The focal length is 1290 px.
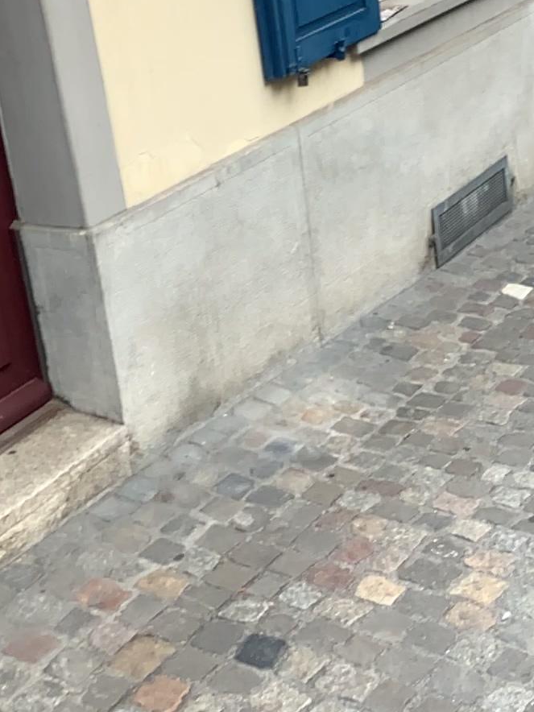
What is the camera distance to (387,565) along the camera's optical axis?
9.25 ft

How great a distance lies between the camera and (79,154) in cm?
296

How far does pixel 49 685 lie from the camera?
8.23ft

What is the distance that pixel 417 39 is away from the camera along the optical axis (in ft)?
14.3

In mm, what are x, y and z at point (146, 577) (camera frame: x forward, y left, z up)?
(2830, 260, -474)

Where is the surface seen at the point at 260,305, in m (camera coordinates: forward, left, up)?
(3.68, 0.02, 0.15)

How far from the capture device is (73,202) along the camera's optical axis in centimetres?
299

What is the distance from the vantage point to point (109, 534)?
2988mm

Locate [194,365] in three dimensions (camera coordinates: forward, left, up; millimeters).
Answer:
(3472, 195, -24)

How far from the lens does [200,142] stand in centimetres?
337

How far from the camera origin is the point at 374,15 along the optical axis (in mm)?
4072

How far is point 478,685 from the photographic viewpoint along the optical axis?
2.40 meters

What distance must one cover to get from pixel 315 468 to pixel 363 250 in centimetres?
109
